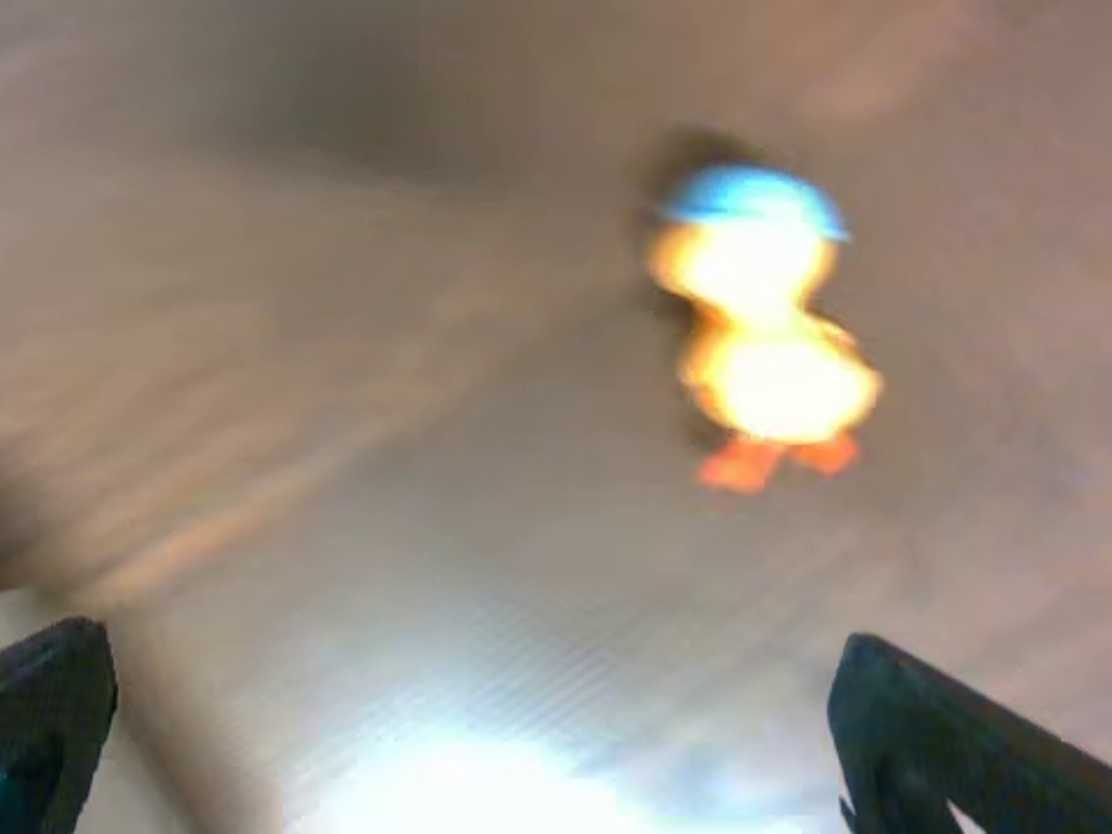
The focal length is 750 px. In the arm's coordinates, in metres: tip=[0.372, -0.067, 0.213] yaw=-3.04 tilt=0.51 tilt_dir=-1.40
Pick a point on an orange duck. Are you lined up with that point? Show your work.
Orange duck: at (763, 337)
Where the gripper would land: (482, 541)
Offset right in the image ≈ 0.106 m
Offset up in the image ≈ 0.081 m
Image right, in the arm's axes = (cos(yaw), sin(yaw)) = (cos(-3.04), sin(-3.04)) = (-0.995, -0.101)
Image up, in the arm's axes = (-sin(yaw), cos(yaw)) = (0.101, -0.995)
Move = offset right × image right + offset up × image up = 0.106 × (-0.995, -0.101) + 0.081 × (0.101, -0.995) = (-0.097, -0.091) m
Target = tip + move = (0.372, -0.067) + (-0.097, -0.091) = (0.275, -0.158) m
Distance to move = √((-0.097)² + (-0.091)²) = 0.133 m
Lined up (within 0.02 m)? 0.133 ≥ 0.02, so no
